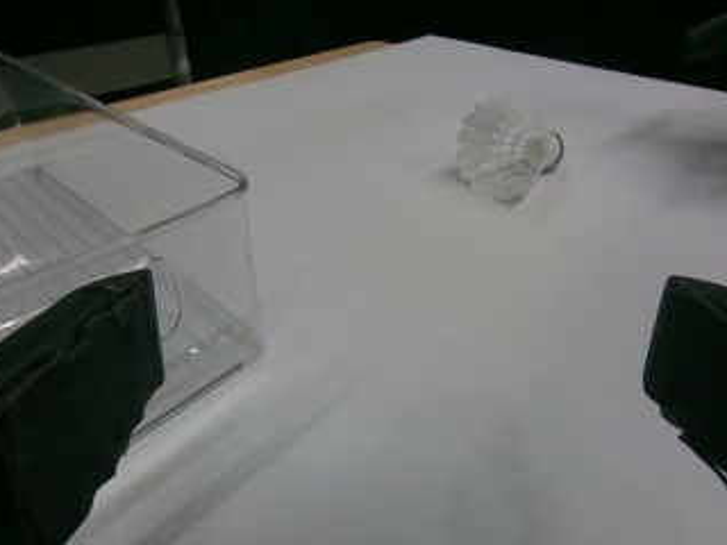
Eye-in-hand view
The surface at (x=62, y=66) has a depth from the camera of 141.0 centimetres.
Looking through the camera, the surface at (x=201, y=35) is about 149.5 centimetres away.
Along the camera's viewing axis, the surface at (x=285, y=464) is 16.7 centimetres out.
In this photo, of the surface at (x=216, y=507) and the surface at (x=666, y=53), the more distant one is the surface at (x=666, y=53).
